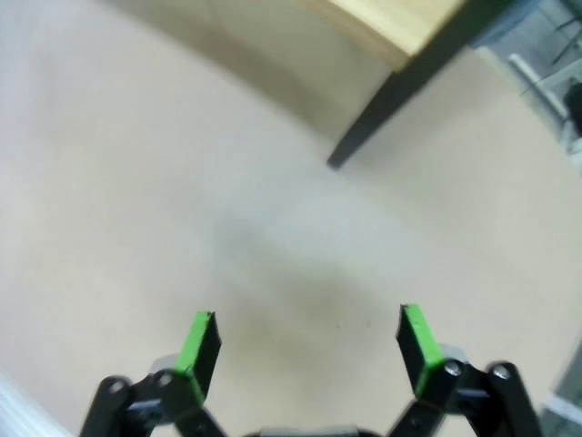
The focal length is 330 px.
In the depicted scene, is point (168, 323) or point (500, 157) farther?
point (500, 157)

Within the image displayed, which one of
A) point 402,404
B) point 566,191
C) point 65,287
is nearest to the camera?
point 65,287

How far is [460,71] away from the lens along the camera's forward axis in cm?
28.7

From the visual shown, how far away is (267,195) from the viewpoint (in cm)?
26.5

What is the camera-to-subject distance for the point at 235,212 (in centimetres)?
26.3

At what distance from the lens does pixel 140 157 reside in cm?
25.8

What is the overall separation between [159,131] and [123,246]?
0.104m

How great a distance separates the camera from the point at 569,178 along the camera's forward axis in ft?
0.967

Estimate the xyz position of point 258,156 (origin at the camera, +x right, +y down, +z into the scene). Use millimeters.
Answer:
(-27, -57, 266)

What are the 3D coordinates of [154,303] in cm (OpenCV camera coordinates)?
(-11.7, 6.7, 25.6)

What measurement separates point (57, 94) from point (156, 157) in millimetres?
143

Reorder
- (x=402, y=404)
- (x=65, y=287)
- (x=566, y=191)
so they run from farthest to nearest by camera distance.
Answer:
(x=566, y=191)
(x=402, y=404)
(x=65, y=287)

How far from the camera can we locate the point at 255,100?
0.267 m

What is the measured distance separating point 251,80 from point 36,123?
0.741 feet

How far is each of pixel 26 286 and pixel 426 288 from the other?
0.385 metres

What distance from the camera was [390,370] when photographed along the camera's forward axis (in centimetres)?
26.9

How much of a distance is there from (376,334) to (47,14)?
50.8 centimetres

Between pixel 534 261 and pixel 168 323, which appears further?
pixel 534 261

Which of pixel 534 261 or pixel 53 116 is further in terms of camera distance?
pixel 534 261

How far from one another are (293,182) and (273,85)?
9.0cm

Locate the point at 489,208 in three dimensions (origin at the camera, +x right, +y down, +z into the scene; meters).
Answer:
(0.195, -0.016, 0.281)

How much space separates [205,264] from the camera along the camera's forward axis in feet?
0.853

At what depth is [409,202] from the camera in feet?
0.901
